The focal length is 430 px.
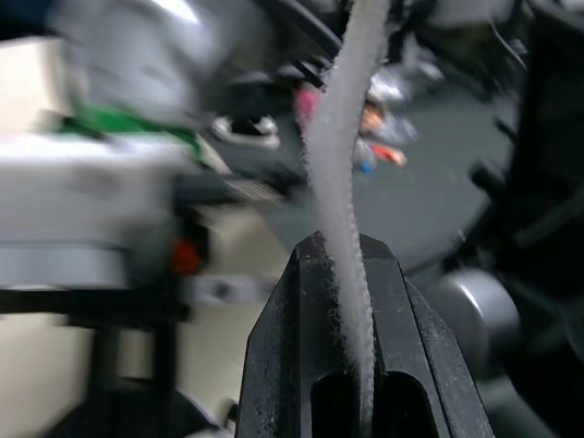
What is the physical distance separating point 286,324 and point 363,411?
1.7cm

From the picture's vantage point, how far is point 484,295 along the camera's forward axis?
34.9 centimetres

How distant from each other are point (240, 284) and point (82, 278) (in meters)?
0.048

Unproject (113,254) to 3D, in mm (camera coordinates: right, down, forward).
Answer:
(-49, 10, 119)

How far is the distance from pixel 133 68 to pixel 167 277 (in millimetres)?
77

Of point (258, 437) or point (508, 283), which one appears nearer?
point (258, 437)

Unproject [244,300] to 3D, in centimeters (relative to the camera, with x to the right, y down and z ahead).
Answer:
(-1.6, 2.7, 14.2)

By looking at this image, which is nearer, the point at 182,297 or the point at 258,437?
the point at 258,437

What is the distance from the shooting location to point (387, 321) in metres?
0.065

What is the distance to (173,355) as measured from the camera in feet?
0.492

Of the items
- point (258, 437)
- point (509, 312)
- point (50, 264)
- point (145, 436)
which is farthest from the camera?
point (509, 312)

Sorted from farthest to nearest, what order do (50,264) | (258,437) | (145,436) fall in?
(145,436), (50,264), (258,437)

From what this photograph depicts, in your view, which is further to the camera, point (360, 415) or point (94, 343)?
point (94, 343)

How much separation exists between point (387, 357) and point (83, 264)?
0.089m

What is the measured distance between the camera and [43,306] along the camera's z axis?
137 millimetres

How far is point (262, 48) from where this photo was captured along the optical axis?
0.190m

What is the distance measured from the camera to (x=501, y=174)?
61.4cm

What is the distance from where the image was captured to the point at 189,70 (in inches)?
6.42

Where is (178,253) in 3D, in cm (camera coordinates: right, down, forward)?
(-3.6, 1.1, 13.7)

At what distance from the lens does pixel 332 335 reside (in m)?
0.063

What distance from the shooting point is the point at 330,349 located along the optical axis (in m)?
0.061

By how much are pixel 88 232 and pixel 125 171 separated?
19mm

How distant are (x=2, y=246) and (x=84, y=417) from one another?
72 mm
